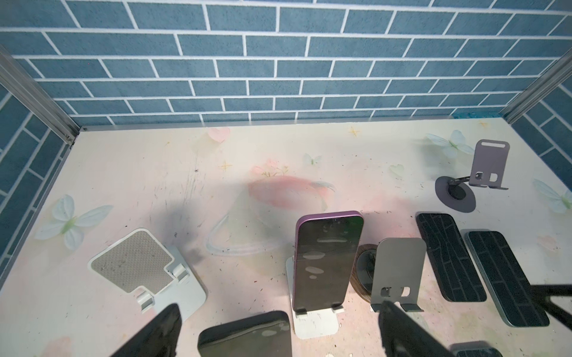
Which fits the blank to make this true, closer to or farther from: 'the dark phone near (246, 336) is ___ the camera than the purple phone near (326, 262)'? closer to
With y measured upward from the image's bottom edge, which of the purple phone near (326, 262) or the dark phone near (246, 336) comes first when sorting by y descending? the purple phone
